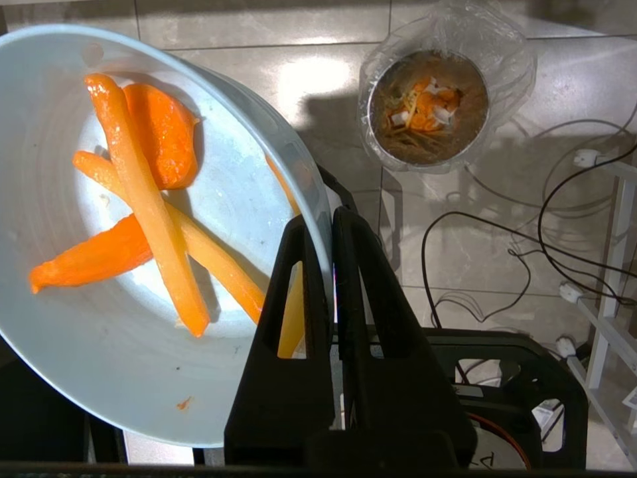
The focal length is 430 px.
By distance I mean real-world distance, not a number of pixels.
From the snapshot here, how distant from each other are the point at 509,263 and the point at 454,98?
444 millimetres

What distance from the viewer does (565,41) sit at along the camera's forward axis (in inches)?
36.14

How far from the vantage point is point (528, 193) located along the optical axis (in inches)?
40.95

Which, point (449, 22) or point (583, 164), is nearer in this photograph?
point (449, 22)

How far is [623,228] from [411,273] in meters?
0.463

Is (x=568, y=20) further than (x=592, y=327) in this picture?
No

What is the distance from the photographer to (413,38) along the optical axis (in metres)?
0.659

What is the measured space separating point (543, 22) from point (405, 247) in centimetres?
57.2

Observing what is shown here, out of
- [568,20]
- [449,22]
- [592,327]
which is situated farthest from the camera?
[592,327]

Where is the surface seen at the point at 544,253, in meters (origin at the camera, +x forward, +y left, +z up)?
(1.088, -0.555, -0.035)

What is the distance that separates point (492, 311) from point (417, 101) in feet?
1.933

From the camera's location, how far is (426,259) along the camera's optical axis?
1.134 m

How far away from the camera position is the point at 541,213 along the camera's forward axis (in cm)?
105.3

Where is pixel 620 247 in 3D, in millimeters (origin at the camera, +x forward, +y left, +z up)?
(908, -616, -18)

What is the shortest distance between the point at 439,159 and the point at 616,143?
0.494 m

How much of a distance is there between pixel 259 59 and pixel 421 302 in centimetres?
74.9

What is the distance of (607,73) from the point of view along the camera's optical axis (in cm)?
92.9

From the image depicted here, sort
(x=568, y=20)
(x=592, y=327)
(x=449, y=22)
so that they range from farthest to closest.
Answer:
(x=592, y=327) > (x=568, y=20) > (x=449, y=22)

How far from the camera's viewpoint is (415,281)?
116.2 centimetres

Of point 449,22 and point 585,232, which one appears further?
point 585,232

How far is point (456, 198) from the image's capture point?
3.504ft

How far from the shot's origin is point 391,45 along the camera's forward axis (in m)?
0.682

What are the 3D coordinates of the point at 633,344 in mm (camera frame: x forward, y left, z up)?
(870, -615, -207)
